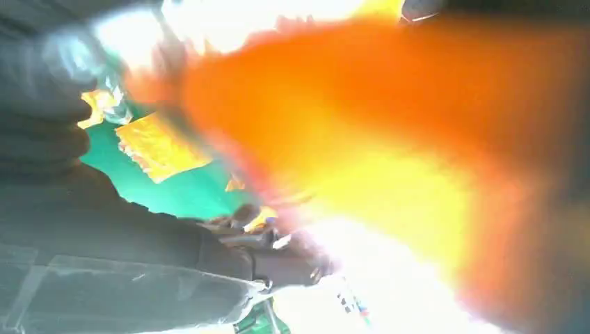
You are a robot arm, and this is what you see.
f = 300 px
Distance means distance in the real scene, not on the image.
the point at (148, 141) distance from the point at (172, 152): 41 mm.
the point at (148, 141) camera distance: 448 mm.
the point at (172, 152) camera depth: 479 mm.
